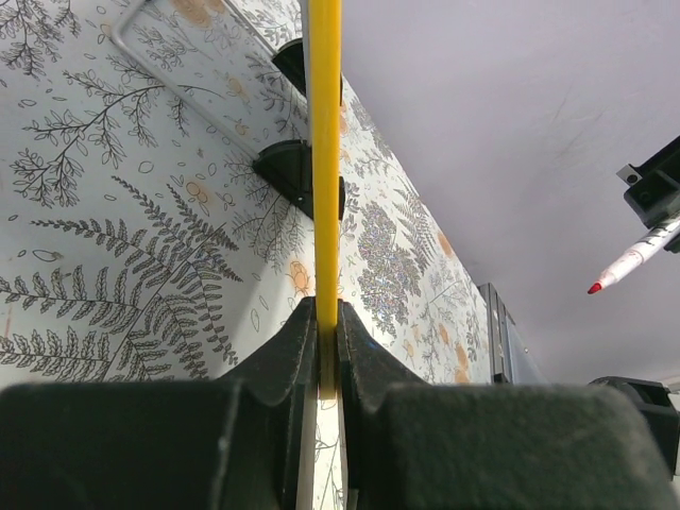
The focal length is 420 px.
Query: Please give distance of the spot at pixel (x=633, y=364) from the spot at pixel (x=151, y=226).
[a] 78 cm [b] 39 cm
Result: a
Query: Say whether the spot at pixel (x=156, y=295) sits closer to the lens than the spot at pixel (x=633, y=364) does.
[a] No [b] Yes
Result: b
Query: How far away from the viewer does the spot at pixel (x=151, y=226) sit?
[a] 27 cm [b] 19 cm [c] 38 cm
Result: b
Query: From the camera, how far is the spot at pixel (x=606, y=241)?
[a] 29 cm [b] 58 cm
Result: b
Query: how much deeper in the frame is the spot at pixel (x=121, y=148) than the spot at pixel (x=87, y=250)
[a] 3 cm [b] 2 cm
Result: a
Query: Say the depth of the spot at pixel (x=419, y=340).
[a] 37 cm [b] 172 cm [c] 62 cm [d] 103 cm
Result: a
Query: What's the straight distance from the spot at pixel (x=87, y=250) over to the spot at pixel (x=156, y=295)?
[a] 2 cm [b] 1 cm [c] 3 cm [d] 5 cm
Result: c
